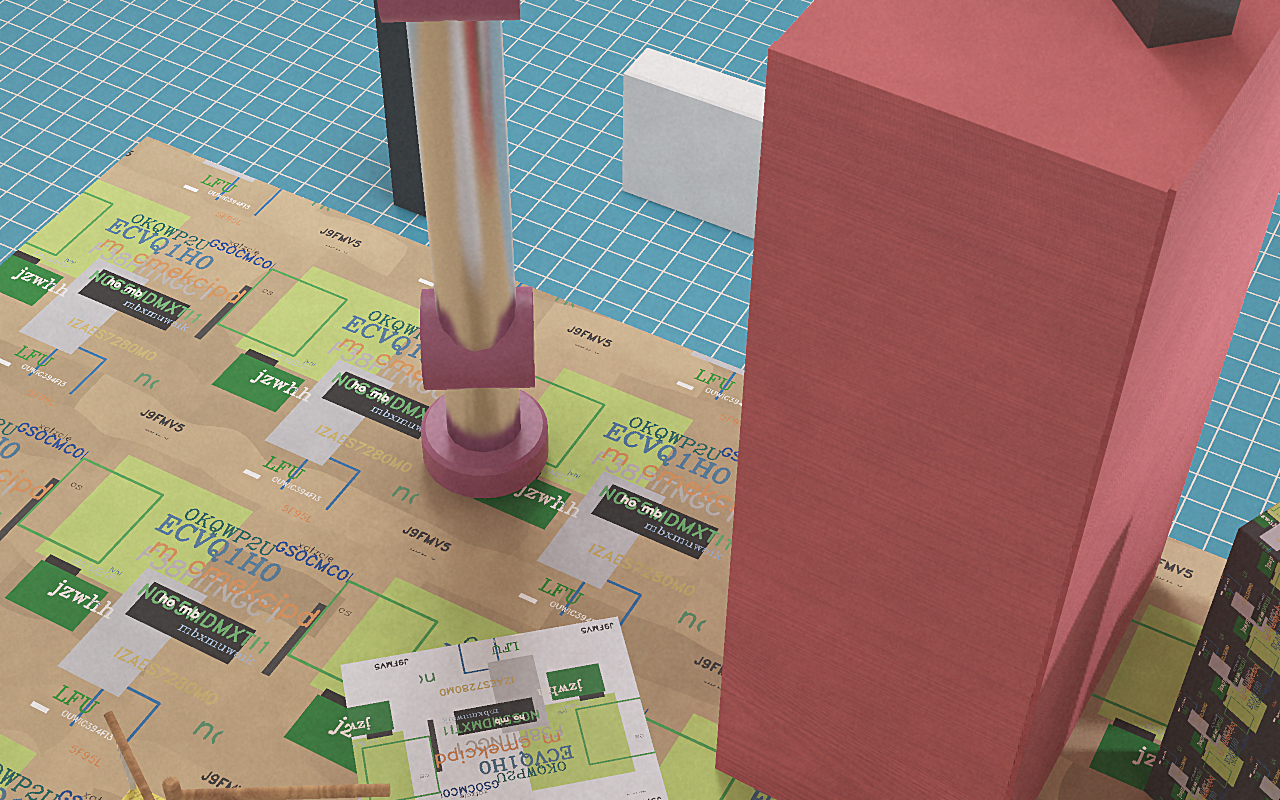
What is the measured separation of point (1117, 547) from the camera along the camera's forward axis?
1.240 m

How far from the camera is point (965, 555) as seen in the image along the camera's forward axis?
112.7cm

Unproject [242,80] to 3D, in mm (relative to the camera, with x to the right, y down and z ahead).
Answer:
(-691, -555, 3469)

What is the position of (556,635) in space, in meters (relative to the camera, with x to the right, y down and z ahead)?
(-0.063, 0.177, 1.498)

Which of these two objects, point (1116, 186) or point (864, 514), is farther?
point (864, 514)

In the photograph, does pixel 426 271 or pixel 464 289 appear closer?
pixel 464 289

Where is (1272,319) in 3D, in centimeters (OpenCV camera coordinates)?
(98.0, -12.5, 309.3)

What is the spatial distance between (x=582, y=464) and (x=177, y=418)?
13.30 inches

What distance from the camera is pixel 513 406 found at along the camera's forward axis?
5.117 feet

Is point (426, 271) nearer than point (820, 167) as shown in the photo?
No

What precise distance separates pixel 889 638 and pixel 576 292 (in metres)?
1.941

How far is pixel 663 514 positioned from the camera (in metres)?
1.581

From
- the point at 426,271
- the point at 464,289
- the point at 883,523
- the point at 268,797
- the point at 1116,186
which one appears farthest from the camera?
the point at 426,271

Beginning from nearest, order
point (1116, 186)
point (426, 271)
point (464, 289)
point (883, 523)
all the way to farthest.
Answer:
point (1116, 186), point (883, 523), point (464, 289), point (426, 271)

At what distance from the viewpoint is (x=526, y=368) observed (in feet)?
4.918

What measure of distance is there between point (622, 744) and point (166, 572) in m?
0.383

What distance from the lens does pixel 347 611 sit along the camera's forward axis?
151.1 centimetres

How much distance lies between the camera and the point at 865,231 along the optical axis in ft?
3.305

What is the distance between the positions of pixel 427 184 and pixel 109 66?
7.603 feet

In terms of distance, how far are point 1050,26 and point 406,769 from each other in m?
0.723

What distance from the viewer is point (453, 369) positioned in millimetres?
1496

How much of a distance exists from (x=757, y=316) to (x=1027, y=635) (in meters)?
0.245

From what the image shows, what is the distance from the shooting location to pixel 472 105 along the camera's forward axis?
1.273m
